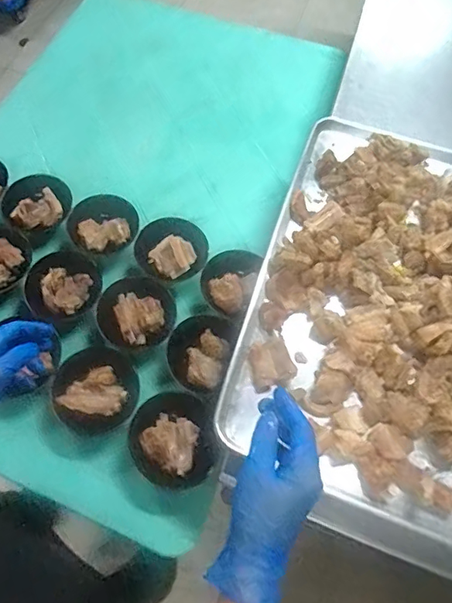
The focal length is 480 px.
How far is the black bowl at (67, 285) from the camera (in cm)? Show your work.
Edges: (82, 254), (36, 317)
Actual span ~ 14.7 cm
Span in the image = sqrt((82 - 36)**2 + (317 - 254)**2) = 78 px
Depth = focal length * actual span / span in the image = 480 * 14.7 / 78 = 90.5 cm
